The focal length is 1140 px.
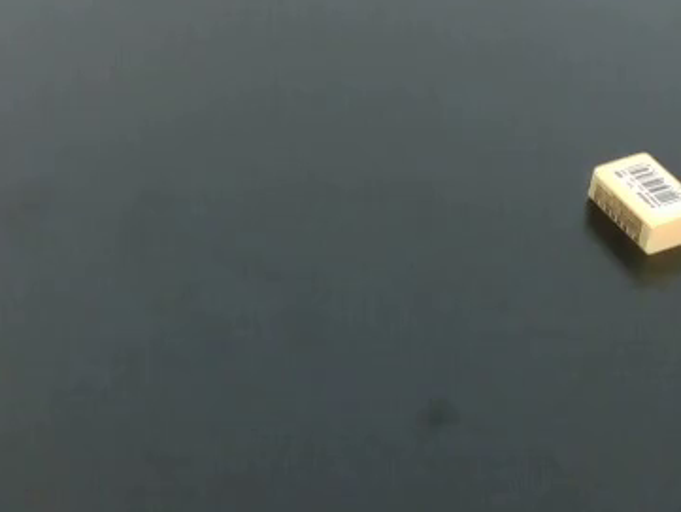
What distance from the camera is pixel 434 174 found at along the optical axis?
15.30 inches

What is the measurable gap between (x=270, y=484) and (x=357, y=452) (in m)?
0.025

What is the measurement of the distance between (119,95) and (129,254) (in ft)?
0.283

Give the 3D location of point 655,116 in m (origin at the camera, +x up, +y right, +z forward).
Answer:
(0.052, 0.116, 0.422)

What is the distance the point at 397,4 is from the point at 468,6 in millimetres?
30

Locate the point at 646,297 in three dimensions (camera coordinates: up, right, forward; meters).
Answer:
(-0.013, 0.093, 0.349)

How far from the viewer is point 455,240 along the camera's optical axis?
36.3 cm

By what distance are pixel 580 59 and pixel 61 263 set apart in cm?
22.0

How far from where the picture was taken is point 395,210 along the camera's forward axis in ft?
1.226

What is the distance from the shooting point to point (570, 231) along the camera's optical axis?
1.216ft

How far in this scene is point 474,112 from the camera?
0.418 m

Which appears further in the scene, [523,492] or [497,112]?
[497,112]

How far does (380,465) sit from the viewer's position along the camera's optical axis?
295 mm

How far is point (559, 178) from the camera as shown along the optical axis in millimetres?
391

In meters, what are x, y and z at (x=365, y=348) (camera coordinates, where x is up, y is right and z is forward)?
(-0.026, 0.007, 0.326)

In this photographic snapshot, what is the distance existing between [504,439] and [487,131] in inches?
5.55

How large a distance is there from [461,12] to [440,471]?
236 mm

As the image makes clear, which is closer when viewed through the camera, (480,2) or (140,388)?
(140,388)

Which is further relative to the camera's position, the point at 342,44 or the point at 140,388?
the point at 342,44

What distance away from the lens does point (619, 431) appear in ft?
1.012

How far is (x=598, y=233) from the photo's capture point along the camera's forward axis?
0.371 metres
